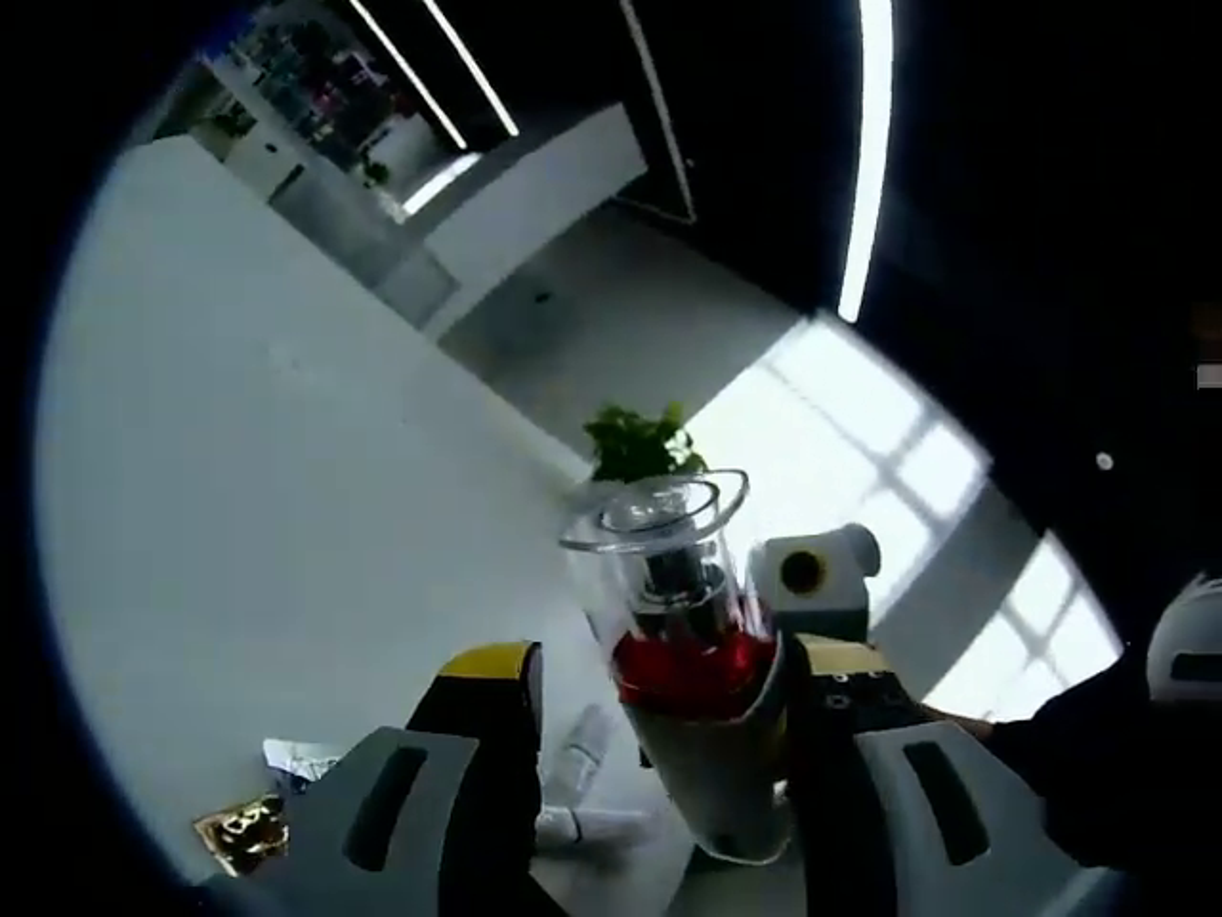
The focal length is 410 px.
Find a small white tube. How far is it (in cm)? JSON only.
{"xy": [573, 755], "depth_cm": 23.3}
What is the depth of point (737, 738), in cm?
8.4
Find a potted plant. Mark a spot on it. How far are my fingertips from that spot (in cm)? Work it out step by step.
Where the fingertips would meet: pixel (645, 627), depth ≈ 12.4 cm
Potted plant: pixel (640, 440), depth ≈ 102.6 cm
Forward = object depth − fingertip depth = 102.6 − 12.4 = 90.2 cm
Right of the fingertips ≈ -2.9 cm
Down from the fingertips ≈ -12.9 cm
Straight-line distance = √(forward² + right² + down²) = √(90.2² + (-2.9)² + (-12.9)²) = 91.2 cm
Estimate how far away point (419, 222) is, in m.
1.90
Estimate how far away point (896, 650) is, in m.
1.91
